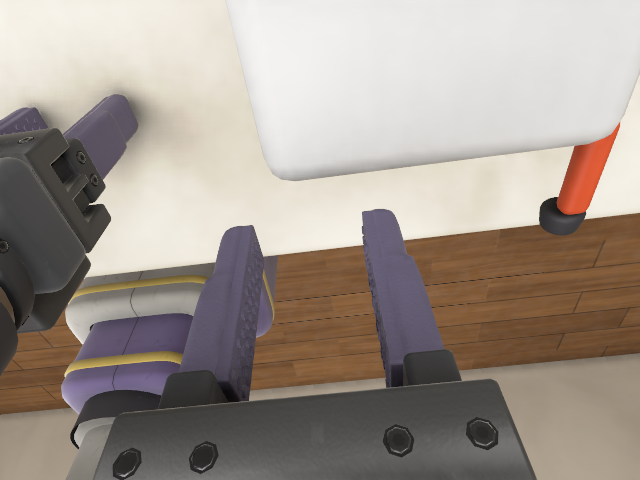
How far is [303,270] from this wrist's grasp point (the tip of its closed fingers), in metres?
1.154

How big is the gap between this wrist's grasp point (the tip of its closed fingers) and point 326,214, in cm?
10.5

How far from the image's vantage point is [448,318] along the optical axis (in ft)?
4.778

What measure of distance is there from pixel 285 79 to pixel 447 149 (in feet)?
0.183

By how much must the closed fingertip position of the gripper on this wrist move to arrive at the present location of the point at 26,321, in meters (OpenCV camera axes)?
(-0.098, 0.029, 0.003)

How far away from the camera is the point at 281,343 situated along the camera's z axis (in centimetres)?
152.4

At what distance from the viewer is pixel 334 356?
62.59 inches

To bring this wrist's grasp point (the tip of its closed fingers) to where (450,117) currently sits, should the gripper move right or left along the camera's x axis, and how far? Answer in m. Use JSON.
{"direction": "right", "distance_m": 0.043}

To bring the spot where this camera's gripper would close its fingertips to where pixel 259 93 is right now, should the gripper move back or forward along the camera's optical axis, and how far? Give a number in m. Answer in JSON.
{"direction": "back", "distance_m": 0.017}

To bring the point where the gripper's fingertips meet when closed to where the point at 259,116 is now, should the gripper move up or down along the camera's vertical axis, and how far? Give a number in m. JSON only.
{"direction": "up", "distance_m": 0.037}

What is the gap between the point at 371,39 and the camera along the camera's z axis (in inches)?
4.07

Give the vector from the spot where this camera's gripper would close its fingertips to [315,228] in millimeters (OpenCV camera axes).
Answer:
(0, -6, 110)

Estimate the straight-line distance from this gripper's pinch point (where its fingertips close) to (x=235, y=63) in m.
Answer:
0.101

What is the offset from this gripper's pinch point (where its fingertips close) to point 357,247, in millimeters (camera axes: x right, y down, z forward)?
(122, 25, 1092)

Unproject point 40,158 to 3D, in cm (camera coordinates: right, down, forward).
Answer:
(-8.4, -2.5, 11.7)

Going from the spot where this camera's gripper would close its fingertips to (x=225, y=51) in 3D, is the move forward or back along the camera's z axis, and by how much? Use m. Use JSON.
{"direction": "forward", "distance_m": 0.045}

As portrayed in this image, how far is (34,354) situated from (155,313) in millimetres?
1447

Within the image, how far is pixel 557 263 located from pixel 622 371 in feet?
2.327

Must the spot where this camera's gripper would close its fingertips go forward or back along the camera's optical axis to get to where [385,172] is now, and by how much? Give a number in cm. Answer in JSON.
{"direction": "forward", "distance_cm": 8.7}

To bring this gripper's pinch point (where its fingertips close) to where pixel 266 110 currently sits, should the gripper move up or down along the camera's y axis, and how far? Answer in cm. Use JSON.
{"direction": "up", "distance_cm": 3.8}
